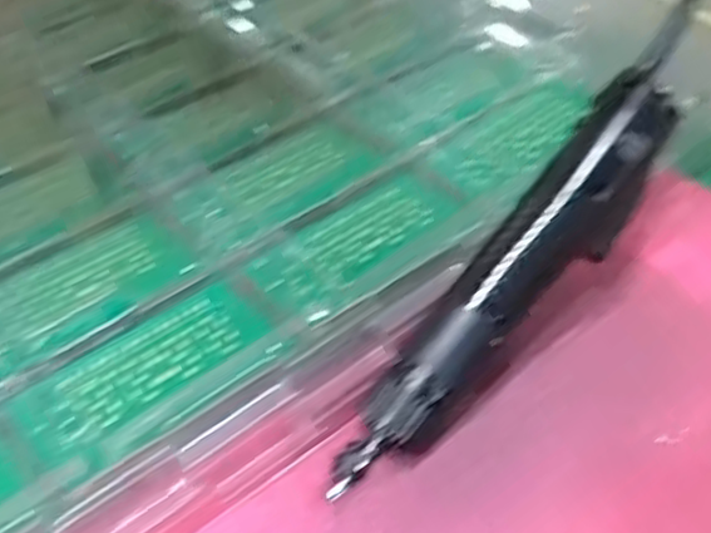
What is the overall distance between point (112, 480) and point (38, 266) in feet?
0.443

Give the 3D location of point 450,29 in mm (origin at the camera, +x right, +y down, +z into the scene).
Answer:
(61, -151, 537)

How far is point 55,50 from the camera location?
1.802ft

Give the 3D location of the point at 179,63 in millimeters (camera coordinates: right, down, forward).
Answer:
(-107, -124, 523)

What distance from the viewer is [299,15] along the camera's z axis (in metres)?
0.550

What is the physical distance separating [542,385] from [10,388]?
0.748ft

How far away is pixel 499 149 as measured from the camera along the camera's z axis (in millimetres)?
456

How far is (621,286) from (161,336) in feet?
0.740

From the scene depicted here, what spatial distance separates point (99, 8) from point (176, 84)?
122mm

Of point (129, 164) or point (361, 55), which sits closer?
point (129, 164)

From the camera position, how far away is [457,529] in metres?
0.333

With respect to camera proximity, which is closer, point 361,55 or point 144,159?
point 144,159

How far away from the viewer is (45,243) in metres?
0.425

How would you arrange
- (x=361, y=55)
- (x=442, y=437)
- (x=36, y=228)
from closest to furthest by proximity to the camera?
(x=442, y=437) → (x=36, y=228) → (x=361, y=55)

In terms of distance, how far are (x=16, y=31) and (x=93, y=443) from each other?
0.349 meters

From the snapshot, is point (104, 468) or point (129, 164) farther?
point (129, 164)

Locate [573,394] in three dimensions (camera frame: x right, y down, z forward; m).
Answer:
(0.098, 0.058, 0.378)

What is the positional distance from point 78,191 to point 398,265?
0.589 feet

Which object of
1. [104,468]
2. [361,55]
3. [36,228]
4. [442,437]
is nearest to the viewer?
[104,468]

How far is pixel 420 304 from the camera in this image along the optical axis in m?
0.364

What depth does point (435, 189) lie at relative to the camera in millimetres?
435

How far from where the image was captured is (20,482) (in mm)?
328

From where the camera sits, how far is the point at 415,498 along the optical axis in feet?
1.121
